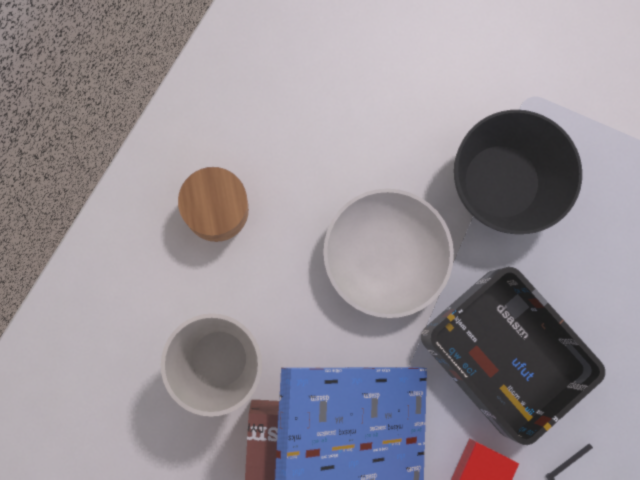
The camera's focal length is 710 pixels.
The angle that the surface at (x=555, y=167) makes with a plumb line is 27 degrees.
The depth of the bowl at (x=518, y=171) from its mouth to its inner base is 40 mm.
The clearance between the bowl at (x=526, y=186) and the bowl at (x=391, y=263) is 19 mm.
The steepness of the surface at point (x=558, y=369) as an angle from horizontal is 0 degrees.
